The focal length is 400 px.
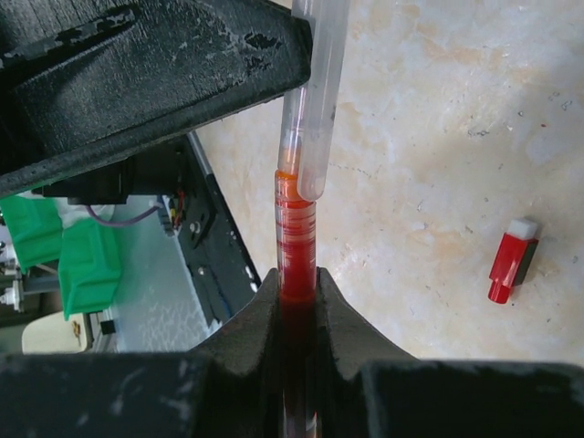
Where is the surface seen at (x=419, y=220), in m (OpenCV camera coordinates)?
(0.074, 0.001, 0.226)

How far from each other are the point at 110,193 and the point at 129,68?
0.370 m

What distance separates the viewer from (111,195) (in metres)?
0.418

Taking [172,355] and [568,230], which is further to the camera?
[568,230]

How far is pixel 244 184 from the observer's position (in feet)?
1.275

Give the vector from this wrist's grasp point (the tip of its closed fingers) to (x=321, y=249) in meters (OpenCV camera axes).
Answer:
(0.018, 0.002, 0.149)

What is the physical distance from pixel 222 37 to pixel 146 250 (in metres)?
0.592

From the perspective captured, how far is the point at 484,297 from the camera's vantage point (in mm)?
196

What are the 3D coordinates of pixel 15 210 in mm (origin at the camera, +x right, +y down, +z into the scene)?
(-535, -16, 789)

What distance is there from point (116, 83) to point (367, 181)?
0.196 meters

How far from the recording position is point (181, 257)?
51.2 centimetres

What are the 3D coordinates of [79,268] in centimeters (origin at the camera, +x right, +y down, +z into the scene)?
(-42.7, 10.1, 81.6)

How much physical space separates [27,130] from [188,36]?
43 millimetres

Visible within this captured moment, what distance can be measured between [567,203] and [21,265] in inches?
35.43

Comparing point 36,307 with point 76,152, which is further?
point 36,307

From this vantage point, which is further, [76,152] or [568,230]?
[568,230]

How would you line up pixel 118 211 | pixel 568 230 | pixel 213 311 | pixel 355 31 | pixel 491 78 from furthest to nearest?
1. pixel 118 211
2. pixel 213 311
3. pixel 355 31
4. pixel 491 78
5. pixel 568 230

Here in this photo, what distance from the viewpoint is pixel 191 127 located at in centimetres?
8.2

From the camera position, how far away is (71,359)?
3.6cm

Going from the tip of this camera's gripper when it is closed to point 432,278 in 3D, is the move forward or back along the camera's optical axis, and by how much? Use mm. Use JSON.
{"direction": "forward", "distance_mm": 72}

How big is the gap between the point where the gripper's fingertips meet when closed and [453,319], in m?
0.109

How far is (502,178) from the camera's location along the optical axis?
0.186 m

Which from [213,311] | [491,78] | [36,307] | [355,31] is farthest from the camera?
[36,307]

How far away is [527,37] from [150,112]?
0.176 m

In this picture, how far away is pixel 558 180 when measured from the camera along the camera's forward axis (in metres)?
0.166

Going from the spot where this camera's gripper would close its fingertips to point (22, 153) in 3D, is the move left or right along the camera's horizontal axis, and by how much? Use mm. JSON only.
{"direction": "left", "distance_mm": 65}

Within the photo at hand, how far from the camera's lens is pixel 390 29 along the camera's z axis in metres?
0.237
